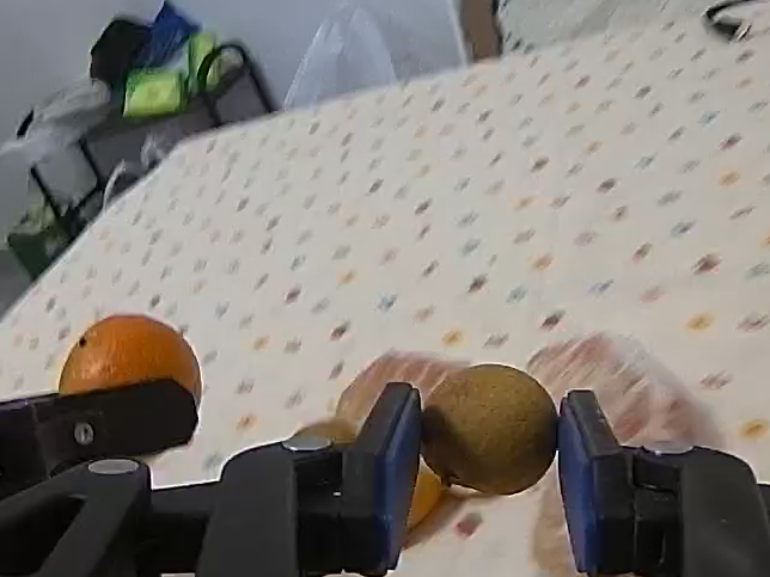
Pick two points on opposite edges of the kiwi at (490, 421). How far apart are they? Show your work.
True size ≈ 2.0 cm
Edge pixels: (490, 364), (490, 496)
Size in pixels = 496 - 364 = 132 px
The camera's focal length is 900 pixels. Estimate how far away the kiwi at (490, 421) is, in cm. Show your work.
Depth = focal length × true size / size in pixels = 900 × 2.0 / 132 = 13.6 cm
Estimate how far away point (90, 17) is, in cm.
199.1
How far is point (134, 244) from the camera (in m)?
0.477
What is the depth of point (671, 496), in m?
0.096
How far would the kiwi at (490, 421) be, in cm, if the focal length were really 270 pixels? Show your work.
Depth = focal length × true size / size in pixels = 270 × 2.0 / 132 = 4.1 cm
